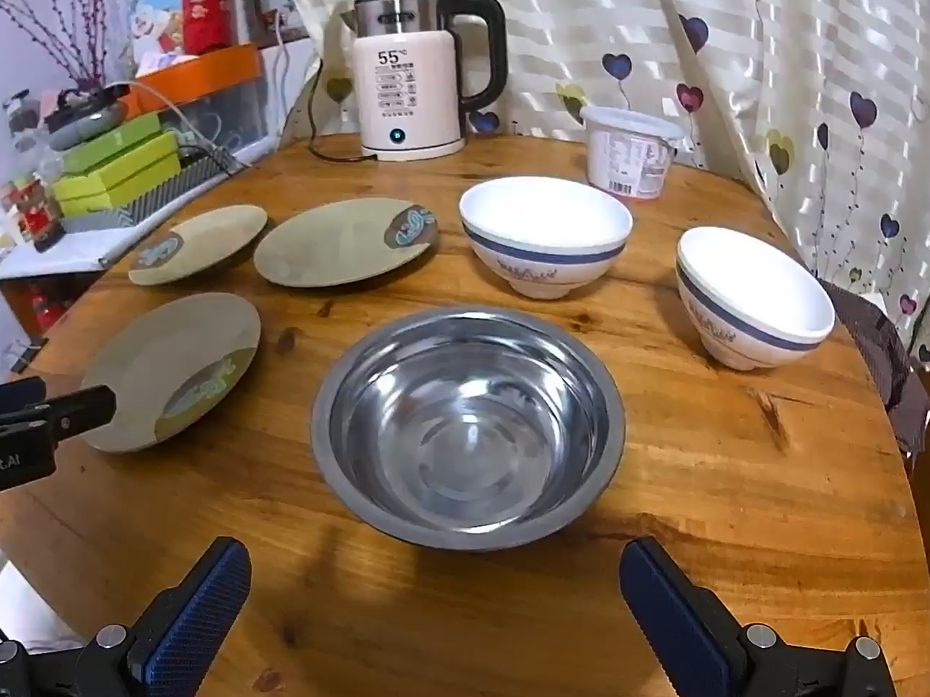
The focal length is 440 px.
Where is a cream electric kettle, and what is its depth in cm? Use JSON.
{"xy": [406, 50], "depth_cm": 39.8}
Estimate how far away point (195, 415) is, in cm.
22.1
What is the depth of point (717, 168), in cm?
53.4
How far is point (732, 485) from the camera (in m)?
0.18
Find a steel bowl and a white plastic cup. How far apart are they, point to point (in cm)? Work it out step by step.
Steel bowl: pixel (462, 428), depth: about 21.5 cm
White plastic cup: pixel (631, 148), depth: about 35.8 cm
Difference in the image plane: about 33.2 cm
Depth difference = 35.8 - 21.5 = 14.3 cm
Straight-line distance = sqrt(difference in the image plane^2 + depth difference^2) = sqrt(33.2^2 + 14.3^2) = 36.1 cm
